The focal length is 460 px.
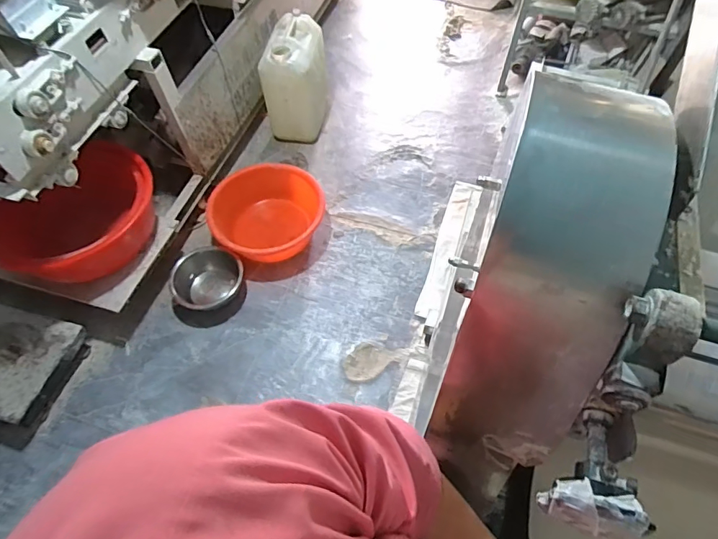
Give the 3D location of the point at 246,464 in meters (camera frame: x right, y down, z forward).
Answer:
(-0.045, 0.078, 0.184)

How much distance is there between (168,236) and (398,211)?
32.51 inches

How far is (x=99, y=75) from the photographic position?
1223 millimetres

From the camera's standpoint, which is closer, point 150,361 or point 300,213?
point 150,361

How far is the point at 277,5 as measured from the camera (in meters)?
1.874

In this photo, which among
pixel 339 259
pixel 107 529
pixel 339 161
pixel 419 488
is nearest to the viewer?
pixel 107 529

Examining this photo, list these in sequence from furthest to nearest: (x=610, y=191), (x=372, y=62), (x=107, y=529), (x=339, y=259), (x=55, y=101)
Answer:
(x=372, y=62), (x=339, y=259), (x=55, y=101), (x=610, y=191), (x=107, y=529)

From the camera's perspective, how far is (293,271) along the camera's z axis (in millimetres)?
1635

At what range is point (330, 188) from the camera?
1808 millimetres

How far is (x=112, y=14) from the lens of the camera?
122.9 cm

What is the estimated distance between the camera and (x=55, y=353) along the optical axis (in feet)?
4.614

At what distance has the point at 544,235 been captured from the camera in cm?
34.8

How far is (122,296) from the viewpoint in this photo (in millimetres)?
1420

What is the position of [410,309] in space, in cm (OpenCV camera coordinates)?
(17.5, 13.4, 154.0)

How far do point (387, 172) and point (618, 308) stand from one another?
1577mm

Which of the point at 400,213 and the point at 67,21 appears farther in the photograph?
the point at 400,213

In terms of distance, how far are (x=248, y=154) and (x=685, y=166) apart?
1816 millimetres

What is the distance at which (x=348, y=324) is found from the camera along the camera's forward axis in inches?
60.24

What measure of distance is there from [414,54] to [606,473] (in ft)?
7.498

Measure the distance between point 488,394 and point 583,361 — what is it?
97 mm

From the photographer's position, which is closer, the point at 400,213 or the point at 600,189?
the point at 600,189

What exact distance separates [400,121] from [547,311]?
5.948ft

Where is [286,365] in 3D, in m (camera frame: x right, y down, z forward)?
(-0.228, 0.302, 1.448)
